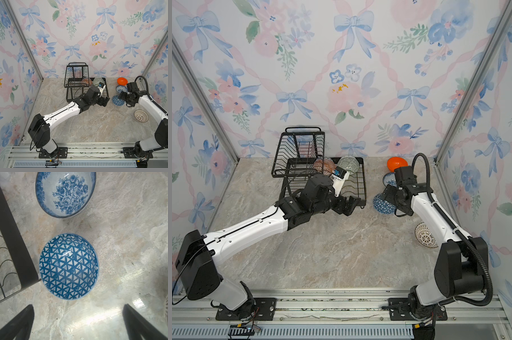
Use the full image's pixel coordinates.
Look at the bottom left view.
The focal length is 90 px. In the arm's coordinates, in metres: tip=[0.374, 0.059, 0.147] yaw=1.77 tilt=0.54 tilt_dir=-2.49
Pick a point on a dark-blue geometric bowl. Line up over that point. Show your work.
Dark-blue geometric bowl: at (69, 266)
Spot straight below the gripper: (88, 286)
Error right in the picture ≈ -0.051 m
Error up in the picture ≈ 0.029 m
Picture right, in the arm's axes = (cos(yaw), sin(yaw)) = (cos(1.77), sin(1.77)) = (-0.198, 0.980)
Picture up, in the arm's axes = (-sin(yaw), cos(yaw)) = (-0.980, -0.198)
Move = error right × picture right + error up × picture up = -0.051 × (-0.198, 0.980) + 0.029 × (-0.980, -0.198) = (-0.018, -0.056) m
Goal = tip + move = (0.374, 0.059) + (-0.018, -0.056) = (0.356, 0.003) m
Length of the move = √((-0.018)² + (-0.056)²) = 0.059 m
Lined up already (within 0.02 m)? 0.059 ≥ 0.02, so no
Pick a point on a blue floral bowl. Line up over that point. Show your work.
Blue floral bowl: at (65, 193)
Spot straight below the gripper: (88, 286)
Error right in the picture ≈ -0.056 m
Error up in the picture ≈ 0.189 m
Picture right, in the arm's axes = (cos(yaw), sin(yaw)) = (cos(1.77), sin(1.77)) = (-0.198, 0.980)
Picture up, in the arm's axes = (-sin(yaw), cos(yaw)) = (-0.980, -0.198)
Move = error right × picture right + error up × picture up = -0.056 × (-0.198, 0.980) + 0.189 × (-0.980, -0.198) = (-0.174, -0.092) m
Goal = tip + move = (0.374, 0.059) + (-0.174, -0.092) = (0.200, -0.033) m
Length of the move = √((-0.174)² + (-0.092)²) = 0.197 m
Lined up already (within 0.02 m)? 0.197 ≥ 0.02, so no
